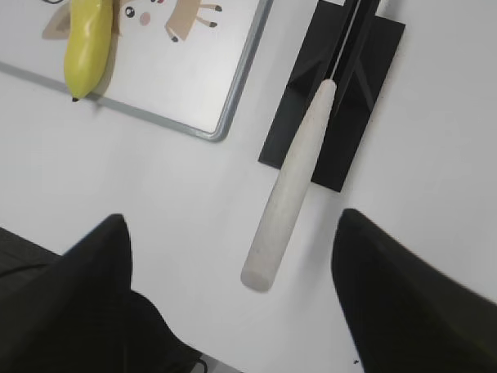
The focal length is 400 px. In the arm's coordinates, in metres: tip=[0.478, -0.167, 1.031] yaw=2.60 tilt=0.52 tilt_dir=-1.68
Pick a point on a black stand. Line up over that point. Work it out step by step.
Black stand: at (374, 38)
Going straight down, the gripper lands at: (272, 215)
Gap right in the picture ≈ 0.072 m
Gap up in the picture ≈ 0.139 m
Picture right, in the arm's axes = (cos(yaw), sin(yaw)) = (cos(2.60), sin(2.60)) = (-0.857, 0.516)
Picture up, in the arm's axes = (-sin(yaw), cos(yaw)) = (-0.516, -0.857)
Move = gap right * picture right + gap up * picture up = 0.072 * (-0.857, 0.516) + 0.139 * (-0.516, -0.857) = (-0.133, -0.082) m
New position = tip + move = (0.478, -0.167) + (-0.133, -0.082) = (0.345, -0.249) m
Length of the move = sqrt((-0.133)^2 + (-0.082)^2) = 0.156 m
Lined up before the move (within 0.02 m)? 0.156 >= 0.02, so no
